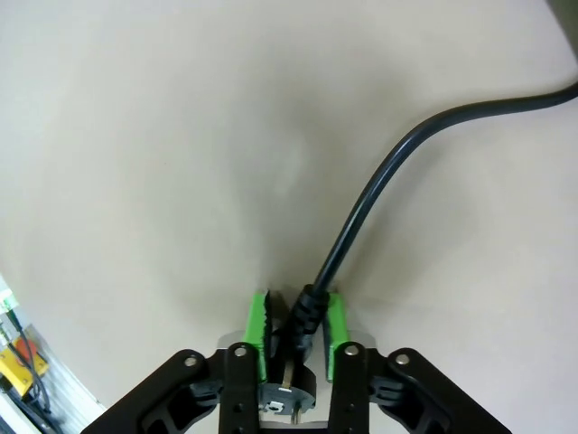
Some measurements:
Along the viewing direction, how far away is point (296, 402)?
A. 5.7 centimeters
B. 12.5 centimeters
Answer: B
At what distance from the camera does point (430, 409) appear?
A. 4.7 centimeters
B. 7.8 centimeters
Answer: B
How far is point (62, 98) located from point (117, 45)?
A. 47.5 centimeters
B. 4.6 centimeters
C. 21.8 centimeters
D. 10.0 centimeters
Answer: B
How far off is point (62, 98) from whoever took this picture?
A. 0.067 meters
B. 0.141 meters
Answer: B
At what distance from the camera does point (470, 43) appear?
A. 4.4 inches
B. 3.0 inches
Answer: A
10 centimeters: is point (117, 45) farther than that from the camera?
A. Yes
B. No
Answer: A
